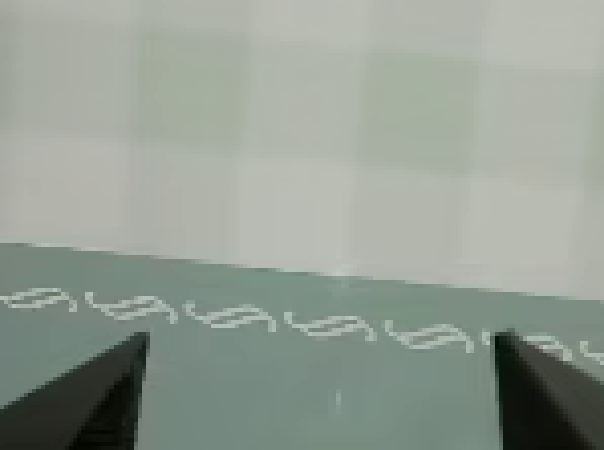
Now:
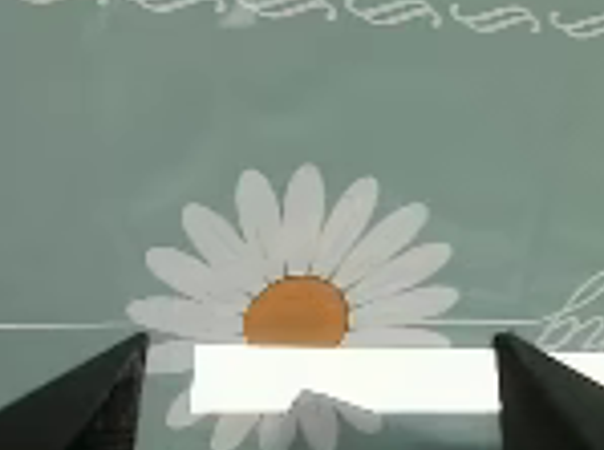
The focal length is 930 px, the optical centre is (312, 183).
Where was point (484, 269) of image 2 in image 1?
out of view
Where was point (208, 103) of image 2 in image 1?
[456, 429]
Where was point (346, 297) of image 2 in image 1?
out of view
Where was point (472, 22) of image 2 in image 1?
out of view
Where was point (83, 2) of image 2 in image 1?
[354, 334]
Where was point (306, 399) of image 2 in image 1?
out of view
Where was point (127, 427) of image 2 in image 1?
on the gripper
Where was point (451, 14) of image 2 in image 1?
out of view
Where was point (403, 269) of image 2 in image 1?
out of view
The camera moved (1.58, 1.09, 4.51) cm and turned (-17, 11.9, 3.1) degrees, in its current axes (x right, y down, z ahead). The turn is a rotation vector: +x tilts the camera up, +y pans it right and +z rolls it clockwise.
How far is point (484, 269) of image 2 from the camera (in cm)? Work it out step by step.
In image 1: out of view, so can't triangulate
Depth by eye ≈ 34.2 cm
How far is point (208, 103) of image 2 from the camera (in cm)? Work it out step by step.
In image 1: (456, 429)
Lens distortion: small
With the camera's turn undone = (456, 429) rotated by (17, -11.9, -3.1) degrees = (264, 143)
Shift in x = 264 − 208 = 56 px
Pixels from centre = 264 − 312 = -48 px
Depth = (focal length × move right − pixels from centre × move ahead) ÷ shift = (930 × 1.58 − (-48) × 4.51) ÷ 56 = (1469.4 − (-216.48)) ÷ 56 = 1685.88 ÷ 56 = 30.1 cm
